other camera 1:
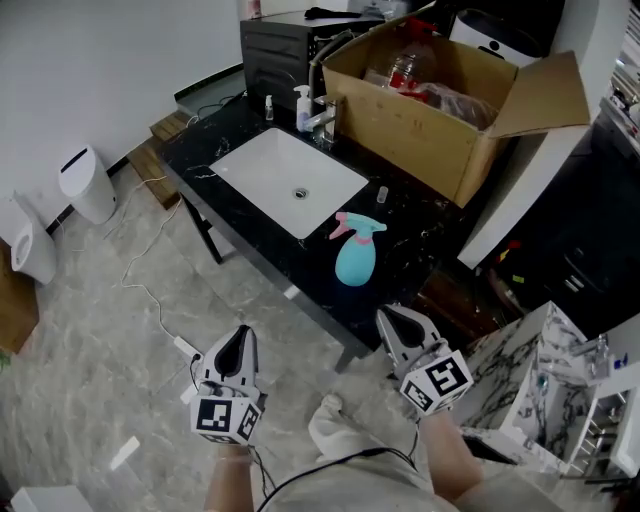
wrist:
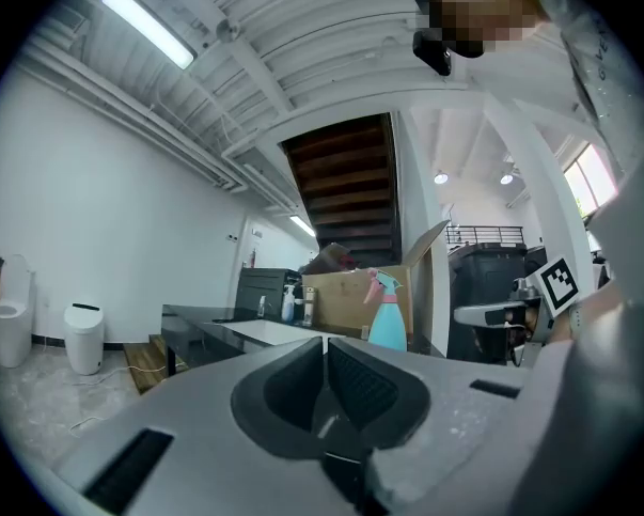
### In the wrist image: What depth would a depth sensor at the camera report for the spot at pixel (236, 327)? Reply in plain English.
I'd say 1.7 ft.

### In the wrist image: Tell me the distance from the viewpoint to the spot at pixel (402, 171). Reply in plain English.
Looks like 5.3 ft.

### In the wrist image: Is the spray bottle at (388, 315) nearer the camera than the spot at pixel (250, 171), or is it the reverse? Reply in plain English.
Should be the spray bottle at (388, 315).

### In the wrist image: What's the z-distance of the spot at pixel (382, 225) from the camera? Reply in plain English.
It's 7.6 ft away.

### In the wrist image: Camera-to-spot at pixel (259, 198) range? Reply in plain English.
That's 10.1 ft.

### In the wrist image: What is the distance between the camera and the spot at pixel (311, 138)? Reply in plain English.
Roughly 5.7 ft from the viewpoint.

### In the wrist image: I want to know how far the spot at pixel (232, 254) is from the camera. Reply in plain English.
Approximately 8.4 ft.

